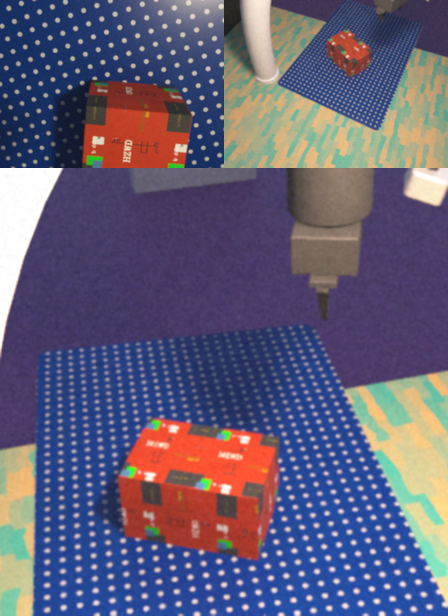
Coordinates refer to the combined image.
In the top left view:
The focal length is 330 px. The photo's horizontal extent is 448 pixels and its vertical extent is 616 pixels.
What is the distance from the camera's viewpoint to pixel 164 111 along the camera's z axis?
33.5cm

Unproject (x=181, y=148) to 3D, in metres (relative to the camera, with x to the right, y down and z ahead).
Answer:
(0.069, 0.064, 0.341)

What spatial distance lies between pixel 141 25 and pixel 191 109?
12.5 centimetres

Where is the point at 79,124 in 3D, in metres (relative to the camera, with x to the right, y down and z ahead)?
(-0.043, 0.052, 0.434)

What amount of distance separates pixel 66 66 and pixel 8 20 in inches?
3.56

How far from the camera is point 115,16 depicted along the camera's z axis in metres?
0.391

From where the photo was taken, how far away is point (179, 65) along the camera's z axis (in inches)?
16.11

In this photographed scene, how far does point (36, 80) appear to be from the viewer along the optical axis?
1.363 ft

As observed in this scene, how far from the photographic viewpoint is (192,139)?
1.441ft

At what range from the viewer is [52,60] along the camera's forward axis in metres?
0.407

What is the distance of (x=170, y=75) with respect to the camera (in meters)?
0.413

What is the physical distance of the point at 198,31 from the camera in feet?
1.301

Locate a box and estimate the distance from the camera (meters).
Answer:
(133, 154), 0.343 meters
